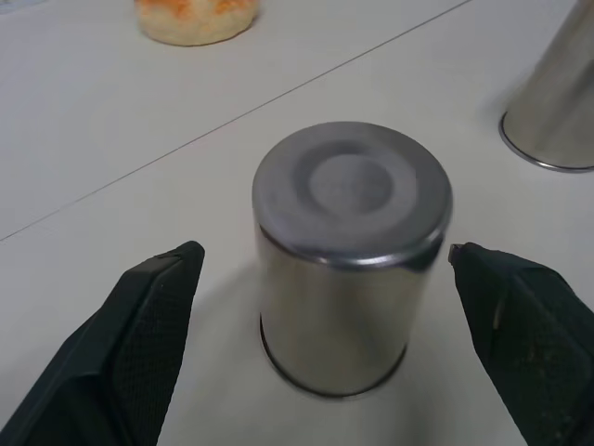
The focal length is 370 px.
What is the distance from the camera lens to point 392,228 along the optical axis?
82mm

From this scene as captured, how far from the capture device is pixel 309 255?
8.0cm

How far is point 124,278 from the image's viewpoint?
0.073 metres

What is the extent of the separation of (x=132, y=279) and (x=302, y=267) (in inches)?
1.39

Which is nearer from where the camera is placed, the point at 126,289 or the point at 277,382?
the point at 126,289

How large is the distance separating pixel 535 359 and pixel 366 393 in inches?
2.98

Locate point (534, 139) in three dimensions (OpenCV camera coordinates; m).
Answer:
(0.131, -0.047, 0.200)

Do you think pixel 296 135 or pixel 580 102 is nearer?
pixel 296 135

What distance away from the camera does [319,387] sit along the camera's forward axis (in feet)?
0.421

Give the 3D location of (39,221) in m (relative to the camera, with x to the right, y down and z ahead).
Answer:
(-0.136, -0.002, 0.191)

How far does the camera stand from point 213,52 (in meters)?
0.286

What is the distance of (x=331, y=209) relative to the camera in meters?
0.084

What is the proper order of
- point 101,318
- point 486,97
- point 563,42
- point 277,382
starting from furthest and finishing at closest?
point 486,97, point 563,42, point 277,382, point 101,318

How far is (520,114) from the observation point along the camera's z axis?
0.203 m

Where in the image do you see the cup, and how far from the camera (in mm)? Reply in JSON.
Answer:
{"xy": [348, 261], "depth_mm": 78}

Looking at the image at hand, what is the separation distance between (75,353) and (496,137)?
23.3 cm

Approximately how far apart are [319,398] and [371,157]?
88mm

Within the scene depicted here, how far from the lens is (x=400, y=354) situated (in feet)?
0.431
